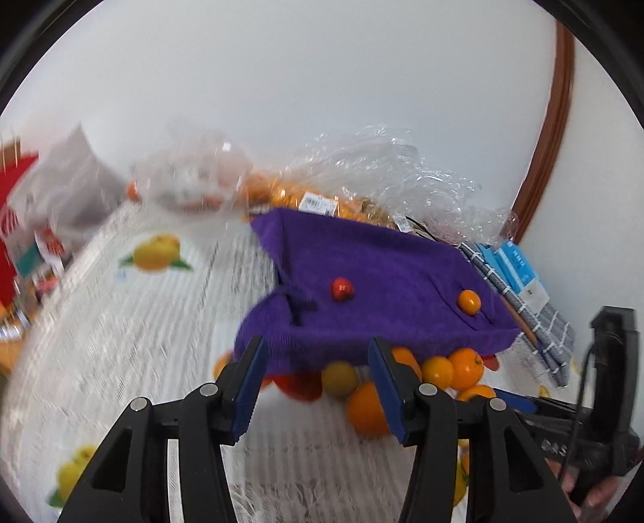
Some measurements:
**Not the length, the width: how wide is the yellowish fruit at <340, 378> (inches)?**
1.1 inches.

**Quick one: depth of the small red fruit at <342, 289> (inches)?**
9.5 inches.

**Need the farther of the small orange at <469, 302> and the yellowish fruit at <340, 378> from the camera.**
The small orange.

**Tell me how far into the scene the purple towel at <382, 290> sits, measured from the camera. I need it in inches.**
11.4 inches.

